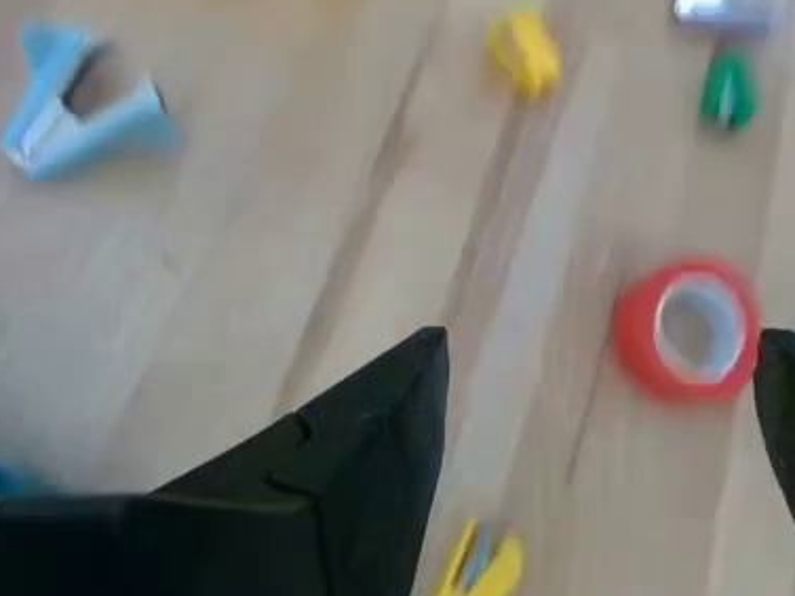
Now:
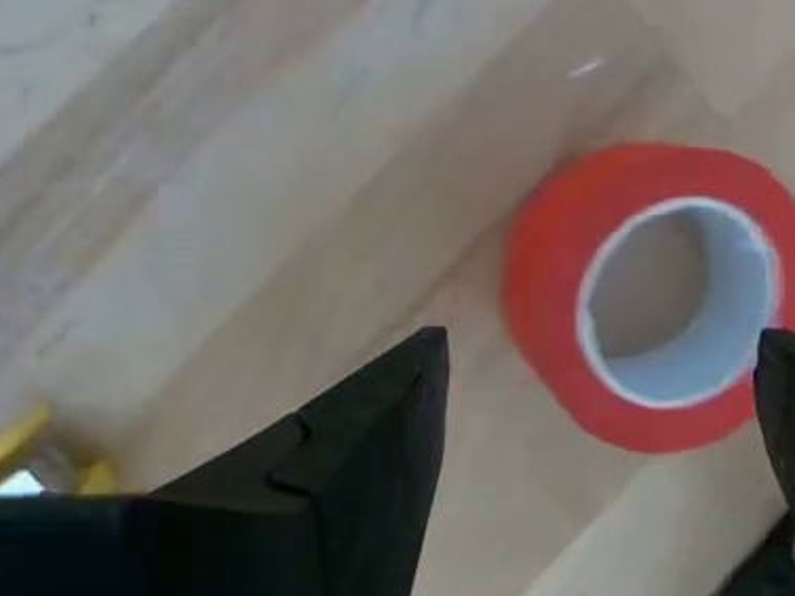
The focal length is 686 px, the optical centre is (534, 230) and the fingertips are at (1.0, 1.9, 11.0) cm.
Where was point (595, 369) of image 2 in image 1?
[677, 374]
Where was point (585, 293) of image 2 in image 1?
[656, 344]
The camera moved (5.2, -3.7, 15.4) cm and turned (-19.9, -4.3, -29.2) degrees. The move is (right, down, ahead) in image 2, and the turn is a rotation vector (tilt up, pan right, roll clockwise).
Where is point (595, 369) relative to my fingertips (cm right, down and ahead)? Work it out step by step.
Same point in image 1: (677, 374)
Lens distortion: small
Without the rotation = (677, 374) rotated by (19.9, 4.3, 29.2) degrees = (696, 207)
Shift in y = 207 - 369 = -162 px
Pixels from centre = 207 - 230 = -23 px
Depth = (focal length · move down - pixels from centre · move ahead) / shift = (686 · (-3.7) - (-23) · 15.4) / (-162) = (-2538.2 - (-354.2)) / (-162) = -2184 / (-162) = 13.5 cm
Right of the camera = (x - centre x) · depth / focal length = (595 - 534) · 13.5 / 686 = 1.2 cm
Down from the camera = (y - centre y) · depth / focal length = (369 - 230) · 13.5 / 686 = 2.7 cm
Offset = (right, down, depth) - fingertips = (1.2, 2.7, 13.5) - (1.0, 1.9, 11.0) = (0.2, 0.8, 2.5) cm
Between the fingers? no
